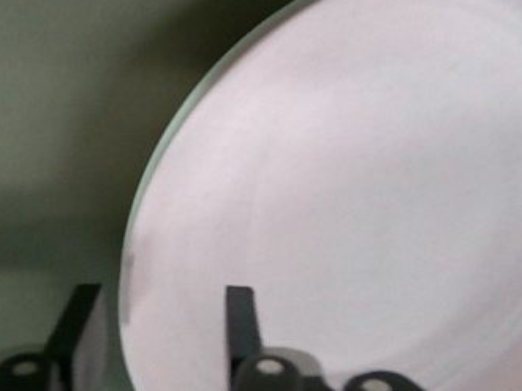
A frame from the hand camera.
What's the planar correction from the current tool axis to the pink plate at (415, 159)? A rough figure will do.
8 centimeters right, 4 centimeters up
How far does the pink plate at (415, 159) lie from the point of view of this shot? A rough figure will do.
21 centimeters
